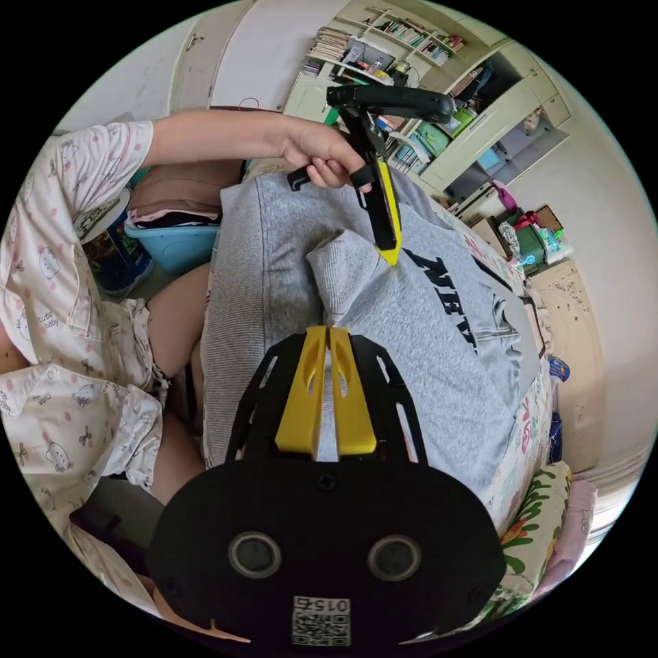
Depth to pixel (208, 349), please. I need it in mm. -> 204
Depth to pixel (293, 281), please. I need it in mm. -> 246
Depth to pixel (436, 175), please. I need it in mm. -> 2179
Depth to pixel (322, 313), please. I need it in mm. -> 244
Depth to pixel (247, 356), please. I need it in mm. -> 200
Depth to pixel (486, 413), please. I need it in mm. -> 340
